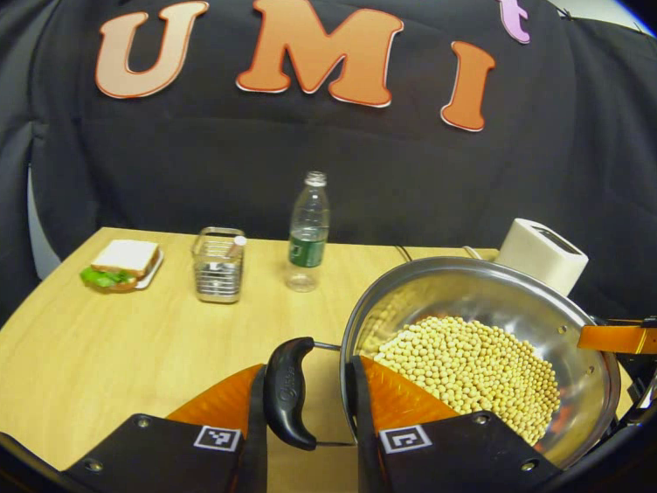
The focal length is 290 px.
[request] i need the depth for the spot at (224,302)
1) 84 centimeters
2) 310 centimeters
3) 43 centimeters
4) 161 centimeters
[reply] 3) 43 centimeters
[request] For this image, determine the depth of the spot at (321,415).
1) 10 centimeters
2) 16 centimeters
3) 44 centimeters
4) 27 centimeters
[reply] 4) 27 centimeters
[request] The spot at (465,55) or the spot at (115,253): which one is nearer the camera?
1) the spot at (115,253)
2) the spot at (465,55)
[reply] 1) the spot at (115,253)
